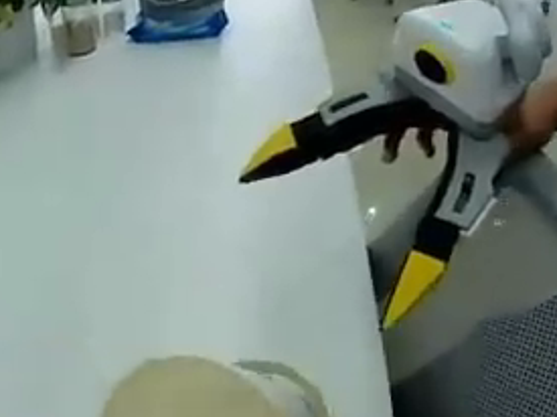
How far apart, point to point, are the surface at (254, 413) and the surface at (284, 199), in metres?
It's about 0.323 metres.
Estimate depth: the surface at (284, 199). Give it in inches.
Around 17.1 inches.
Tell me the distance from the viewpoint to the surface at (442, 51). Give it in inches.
Depth: 7.9 inches.
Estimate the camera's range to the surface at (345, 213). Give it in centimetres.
Estimated at 42.5 centimetres.
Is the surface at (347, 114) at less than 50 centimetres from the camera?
Yes.
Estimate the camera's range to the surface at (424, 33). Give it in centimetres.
The camera is 20.4 centimetres from the surface at (424, 33).
